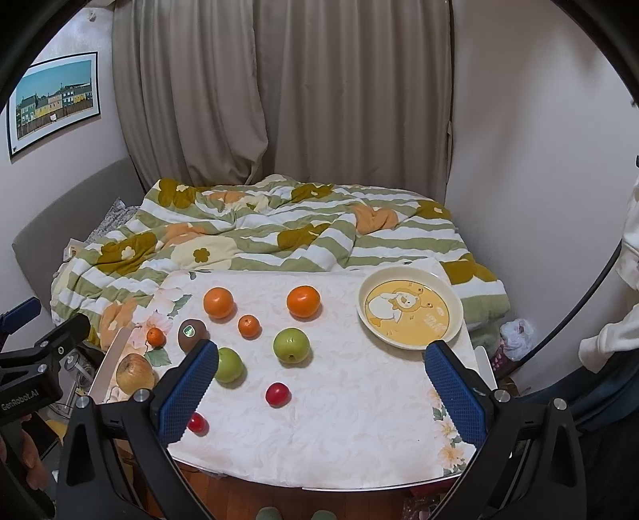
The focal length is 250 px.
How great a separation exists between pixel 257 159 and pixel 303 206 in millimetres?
458

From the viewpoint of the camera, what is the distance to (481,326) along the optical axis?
59.1cm

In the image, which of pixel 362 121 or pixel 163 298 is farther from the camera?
pixel 362 121

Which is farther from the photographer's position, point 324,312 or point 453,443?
point 324,312

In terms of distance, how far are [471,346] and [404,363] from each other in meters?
0.126

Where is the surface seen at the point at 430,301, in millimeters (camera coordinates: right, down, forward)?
(215, 54, 442)

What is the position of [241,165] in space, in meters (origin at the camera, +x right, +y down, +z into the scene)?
(-0.488, -0.669, 1.359)

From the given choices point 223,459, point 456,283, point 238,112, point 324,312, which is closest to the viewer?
point 223,459

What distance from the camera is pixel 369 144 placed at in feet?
4.335

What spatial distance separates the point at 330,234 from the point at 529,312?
2.641 feet

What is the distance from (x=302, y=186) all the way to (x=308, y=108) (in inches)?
19.57

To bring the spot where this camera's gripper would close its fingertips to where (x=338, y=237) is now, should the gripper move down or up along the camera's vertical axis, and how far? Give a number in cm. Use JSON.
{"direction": "up", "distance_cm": 16.9}

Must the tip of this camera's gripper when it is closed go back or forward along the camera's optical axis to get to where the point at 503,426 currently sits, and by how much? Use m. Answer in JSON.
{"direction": "back", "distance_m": 0.081}

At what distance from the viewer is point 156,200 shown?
3.391 ft

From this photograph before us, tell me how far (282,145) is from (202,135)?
1.655 ft

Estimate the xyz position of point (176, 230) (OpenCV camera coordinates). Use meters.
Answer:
(-0.643, -0.194, 0.957)

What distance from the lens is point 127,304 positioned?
68.9 centimetres

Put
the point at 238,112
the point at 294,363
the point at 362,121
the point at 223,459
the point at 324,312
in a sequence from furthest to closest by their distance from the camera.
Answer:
the point at 362,121
the point at 238,112
the point at 324,312
the point at 294,363
the point at 223,459

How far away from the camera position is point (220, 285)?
500 mm

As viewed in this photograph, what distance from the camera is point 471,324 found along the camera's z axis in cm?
58.4

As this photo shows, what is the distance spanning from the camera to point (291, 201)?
48.34 inches

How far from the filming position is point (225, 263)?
85.8 cm

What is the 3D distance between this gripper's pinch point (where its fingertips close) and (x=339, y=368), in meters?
0.250

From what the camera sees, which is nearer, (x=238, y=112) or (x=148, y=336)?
(x=148, y=336)

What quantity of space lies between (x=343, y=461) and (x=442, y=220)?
3.514 feet

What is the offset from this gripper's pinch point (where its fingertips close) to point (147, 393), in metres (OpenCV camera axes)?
(-0.062, 0.005, -0.066)

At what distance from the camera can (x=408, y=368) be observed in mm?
346
